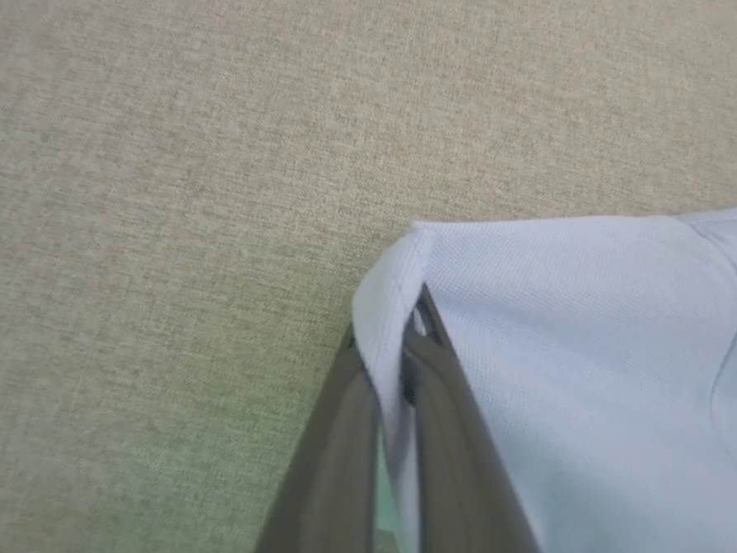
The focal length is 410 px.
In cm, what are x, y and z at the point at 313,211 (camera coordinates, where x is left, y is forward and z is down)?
(1.7, 12.6, -2.1)

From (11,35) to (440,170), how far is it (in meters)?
0.155

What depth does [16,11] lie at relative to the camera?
0.134m

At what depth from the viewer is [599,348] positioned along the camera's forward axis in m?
0.125

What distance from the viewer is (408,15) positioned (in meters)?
0.148

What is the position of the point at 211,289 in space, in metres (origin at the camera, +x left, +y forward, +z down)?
(0.046, 0.119, 0.004)

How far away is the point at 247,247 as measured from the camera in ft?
0.401

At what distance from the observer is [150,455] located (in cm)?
11.1

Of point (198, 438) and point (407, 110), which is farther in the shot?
point (407, 110)

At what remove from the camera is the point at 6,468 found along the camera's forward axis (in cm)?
10.8

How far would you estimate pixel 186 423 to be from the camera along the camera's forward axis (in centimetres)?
11.3

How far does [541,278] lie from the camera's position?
120 mm

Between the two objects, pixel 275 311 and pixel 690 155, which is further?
pixel 690 155

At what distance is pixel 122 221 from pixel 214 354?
49 mm

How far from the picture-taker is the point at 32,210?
12.0 cm

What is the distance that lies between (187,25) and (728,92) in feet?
0.717

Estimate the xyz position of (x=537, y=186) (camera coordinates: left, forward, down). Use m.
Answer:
(-0.058, 0.135, -0.031)

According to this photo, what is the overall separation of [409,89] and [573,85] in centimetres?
6.5

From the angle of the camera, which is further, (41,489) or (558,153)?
(558,153)

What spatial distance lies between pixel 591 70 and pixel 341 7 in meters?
0.101

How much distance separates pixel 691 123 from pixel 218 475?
208 mm
